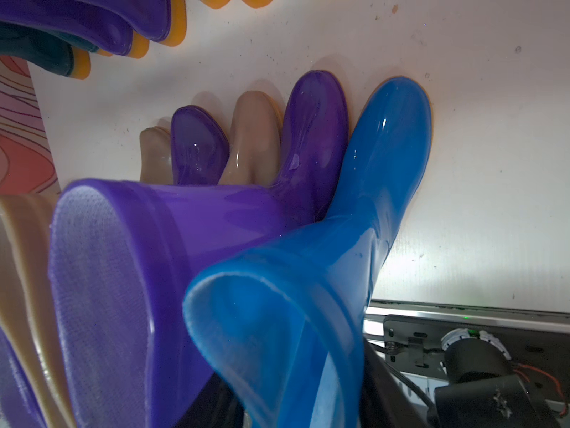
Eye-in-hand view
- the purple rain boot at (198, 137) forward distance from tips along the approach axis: 0.289 metres
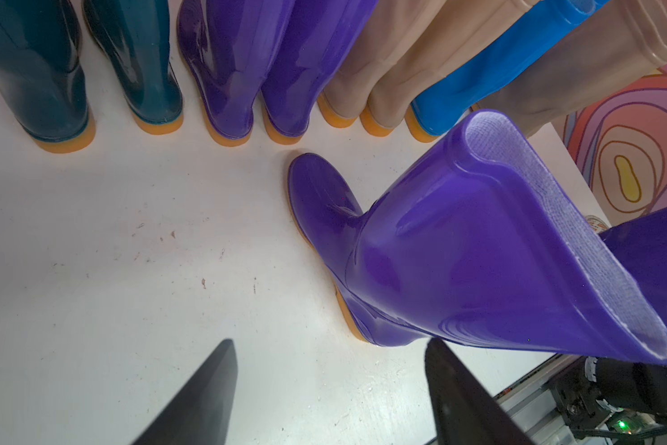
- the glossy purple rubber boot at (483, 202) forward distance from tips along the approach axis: 0.095 metres
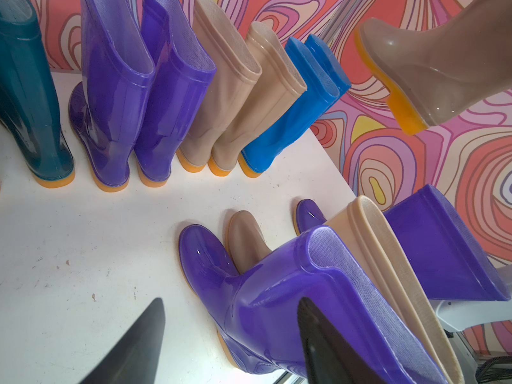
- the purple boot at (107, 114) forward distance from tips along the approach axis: 0.193 metres
